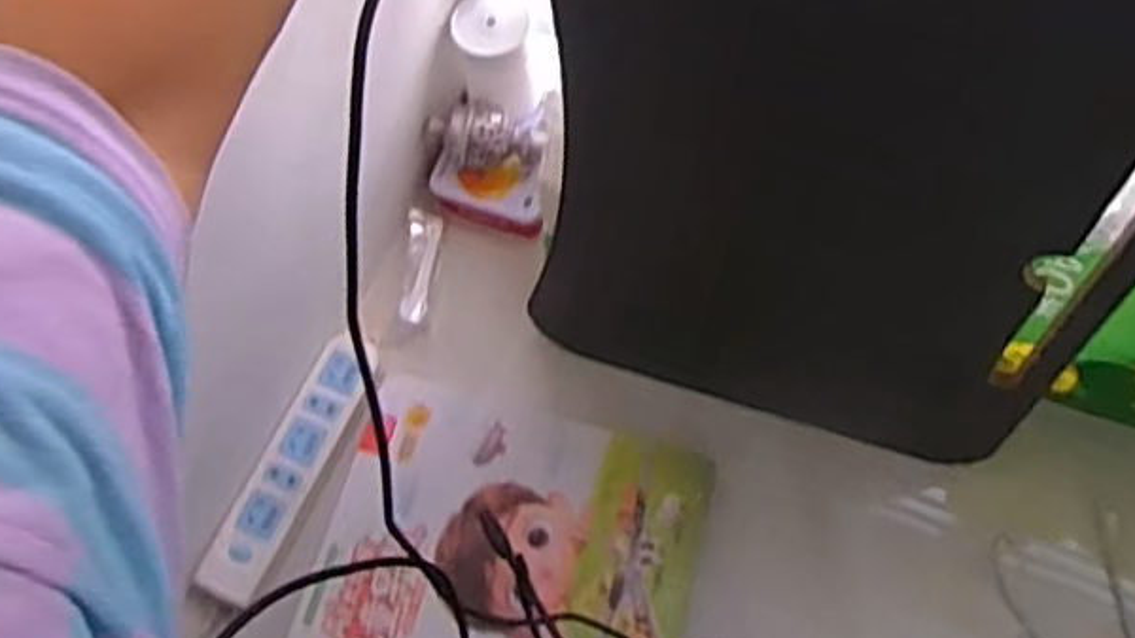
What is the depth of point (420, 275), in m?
0.951
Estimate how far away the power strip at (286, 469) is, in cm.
86.2
